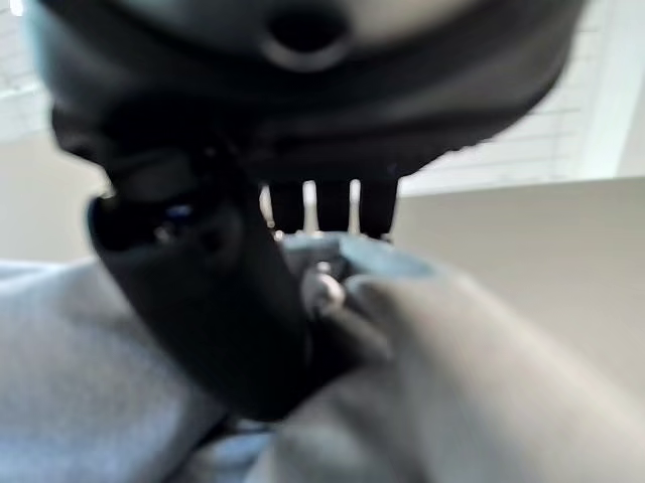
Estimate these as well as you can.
- Tell me the distance between the surface at (277, 154) and the surface at (347, 453). (Unit: m)
= 0.069
- At what distance from the camera does the surface at (347, 453) appear (m)?
= 0.072
- Where along the depth axis is the surface at (143, 41), counting from the camera (m)?
= 0.043
- Can you measure the surface at (506, 41) to the surface at (521, 359) (m)?
= 0.066
- Report the depth value at the surface at (506, 41). (Unit: m)
= 0.045
- What is the direct line distance between the surface at (143, 41) and the surface at (537, 371) (m)?
= 0.098
- Can you tell how far the surface at (397, 413) is from the camera (m)?
= 0.074
- The surface at (521, 359) — depth (m)?
= 0.072
